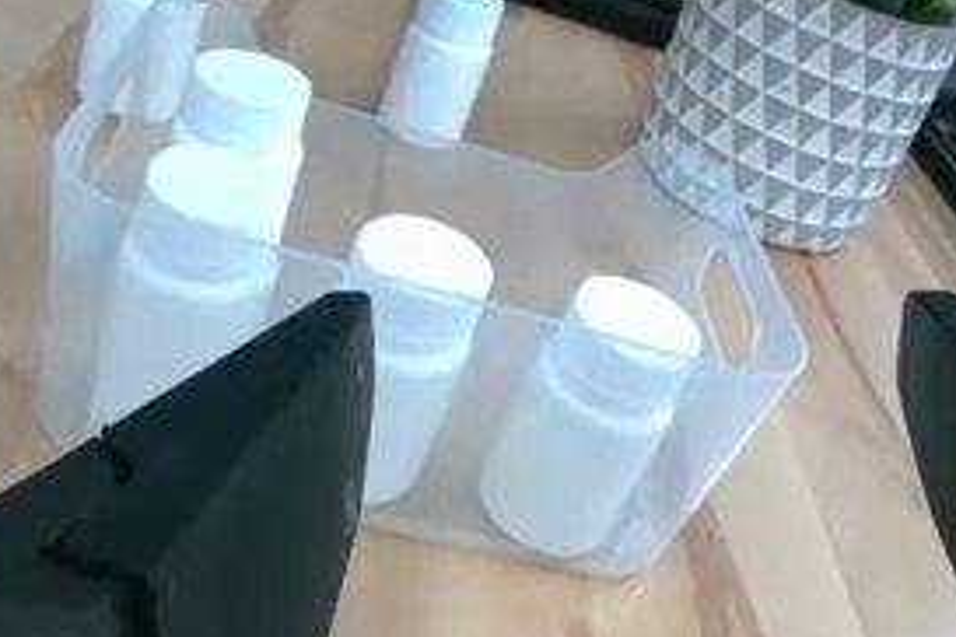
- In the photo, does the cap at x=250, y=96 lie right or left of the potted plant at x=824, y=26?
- left
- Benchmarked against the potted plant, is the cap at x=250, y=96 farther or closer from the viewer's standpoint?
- closer
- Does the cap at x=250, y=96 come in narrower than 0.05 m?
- yes
